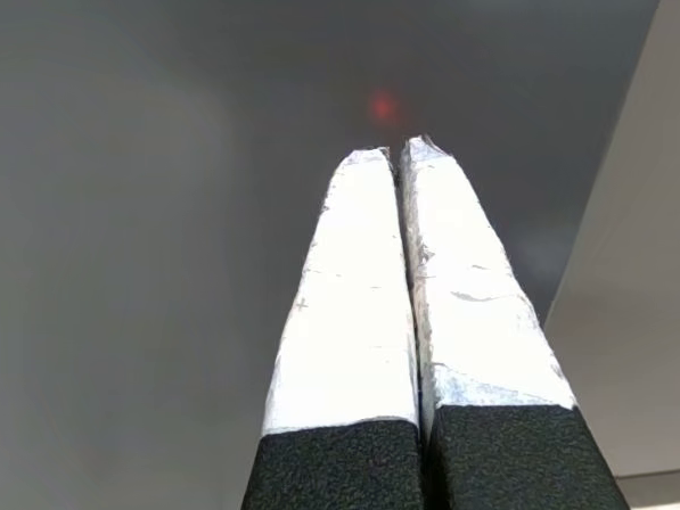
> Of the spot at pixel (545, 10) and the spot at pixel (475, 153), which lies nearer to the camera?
The spot at pixel (545, 10)
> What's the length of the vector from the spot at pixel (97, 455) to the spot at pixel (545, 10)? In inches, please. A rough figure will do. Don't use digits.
Fourteen inches
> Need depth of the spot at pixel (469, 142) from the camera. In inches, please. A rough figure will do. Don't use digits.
Twelve inches
